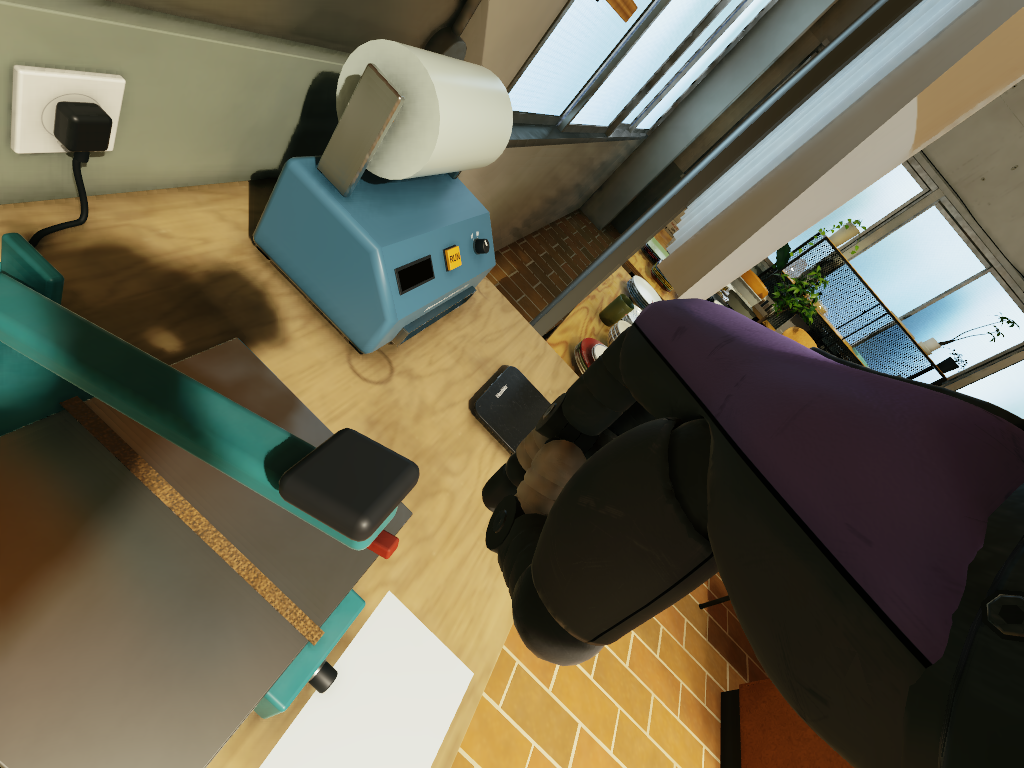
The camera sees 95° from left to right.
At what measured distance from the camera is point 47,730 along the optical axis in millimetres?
271

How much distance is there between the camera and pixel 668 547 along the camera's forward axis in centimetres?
7.8

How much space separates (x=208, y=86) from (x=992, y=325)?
6.343 meters

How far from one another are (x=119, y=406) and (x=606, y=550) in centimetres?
34.1

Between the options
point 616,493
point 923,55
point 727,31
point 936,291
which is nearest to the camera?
point 616,493

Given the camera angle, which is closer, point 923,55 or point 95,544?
point 95,544

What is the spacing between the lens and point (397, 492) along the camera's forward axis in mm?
268

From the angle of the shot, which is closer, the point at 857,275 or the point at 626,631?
the point at 626,631

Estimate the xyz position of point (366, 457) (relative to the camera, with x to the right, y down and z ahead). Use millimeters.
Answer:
(-86, 43, 278)

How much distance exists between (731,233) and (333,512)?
111.1 centimetres

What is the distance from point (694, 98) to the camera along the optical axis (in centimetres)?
409.6

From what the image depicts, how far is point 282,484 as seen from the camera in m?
0.253

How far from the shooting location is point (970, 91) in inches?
30.21

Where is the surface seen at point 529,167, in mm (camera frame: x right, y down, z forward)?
(74, -922, 2009)

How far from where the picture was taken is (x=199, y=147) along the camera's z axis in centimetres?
58.4

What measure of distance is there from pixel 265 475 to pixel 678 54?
119.55 inches

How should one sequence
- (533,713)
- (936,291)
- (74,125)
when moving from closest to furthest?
1. (74,125)
2. (533,713)
3. (936,291)

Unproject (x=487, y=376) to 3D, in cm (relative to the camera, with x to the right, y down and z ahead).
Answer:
(-4.2, -1.3, 81.7)

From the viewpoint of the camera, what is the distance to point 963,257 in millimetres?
4401

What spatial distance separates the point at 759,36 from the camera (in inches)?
148.25

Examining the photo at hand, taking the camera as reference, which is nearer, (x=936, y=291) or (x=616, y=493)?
(x=616, y=493)

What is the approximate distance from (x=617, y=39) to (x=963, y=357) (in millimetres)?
5143

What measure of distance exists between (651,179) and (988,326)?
11.576 feet
